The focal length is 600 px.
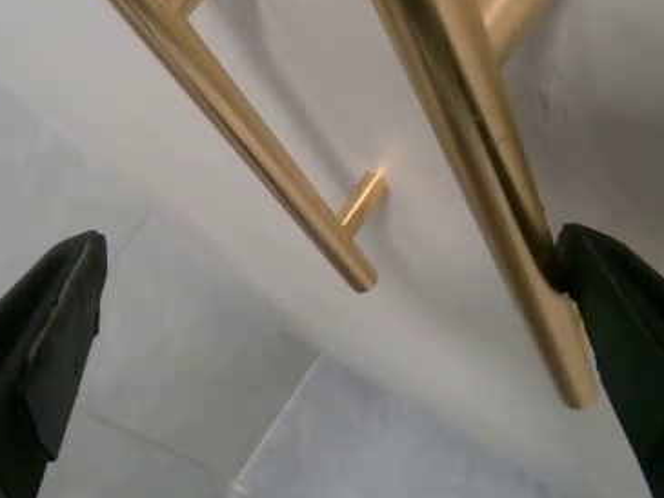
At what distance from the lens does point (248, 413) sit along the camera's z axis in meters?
1.00

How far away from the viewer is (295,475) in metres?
1.04

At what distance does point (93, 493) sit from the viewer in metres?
0.82

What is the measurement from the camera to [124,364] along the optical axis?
78.6 cm

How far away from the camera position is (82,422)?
2.509ft

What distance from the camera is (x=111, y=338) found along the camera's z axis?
2.471 ft

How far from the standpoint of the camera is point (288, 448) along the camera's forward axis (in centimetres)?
107.1

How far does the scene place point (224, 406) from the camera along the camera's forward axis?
0.95 meters

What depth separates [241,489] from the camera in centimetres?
107.5
